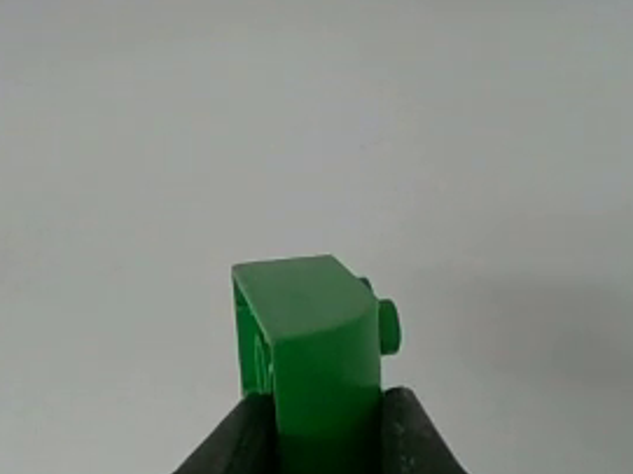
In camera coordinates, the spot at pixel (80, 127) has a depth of 44.1 cm.
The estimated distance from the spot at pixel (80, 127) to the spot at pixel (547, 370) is 24.6 cm.
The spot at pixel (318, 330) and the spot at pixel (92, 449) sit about 35.8 cm from each other.
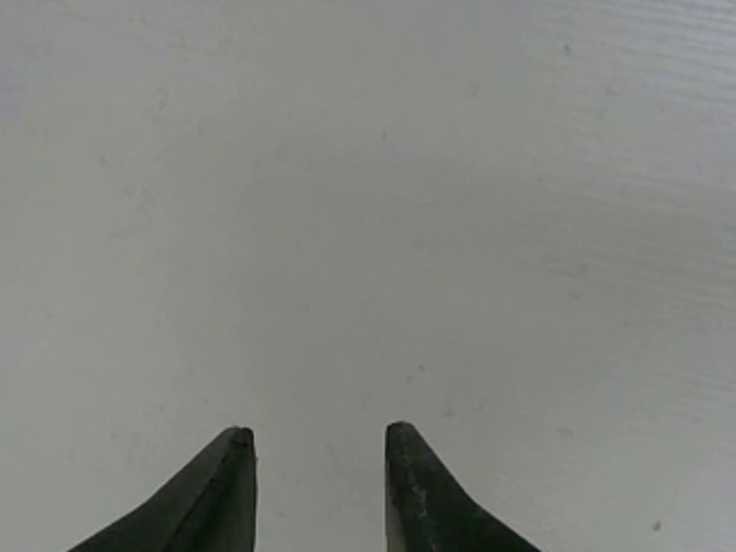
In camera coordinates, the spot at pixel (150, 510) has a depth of 10.3 cm.
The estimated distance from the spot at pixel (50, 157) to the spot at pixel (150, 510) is 29.9 cm.
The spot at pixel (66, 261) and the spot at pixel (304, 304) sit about 10.9 cm from each other.
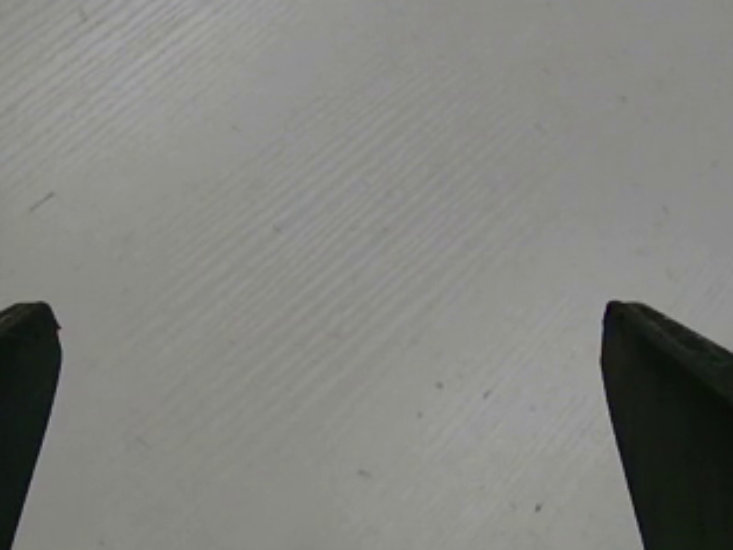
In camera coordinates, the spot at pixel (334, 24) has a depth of 35.0 cm.
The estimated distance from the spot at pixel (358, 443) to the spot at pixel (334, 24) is 15.8 cm.
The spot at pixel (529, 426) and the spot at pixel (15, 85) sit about 22.8 cm from each other.
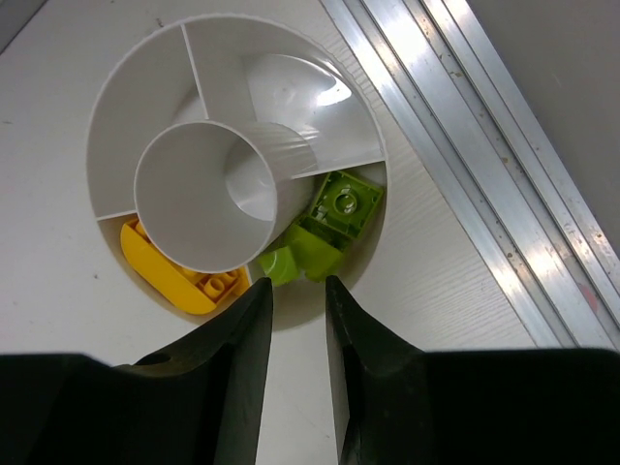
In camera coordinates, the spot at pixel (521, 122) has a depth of 24.7 cm.
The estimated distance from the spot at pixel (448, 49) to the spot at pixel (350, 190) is 12.5 cm.
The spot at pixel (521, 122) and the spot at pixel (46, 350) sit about 43.0 cm from each other.
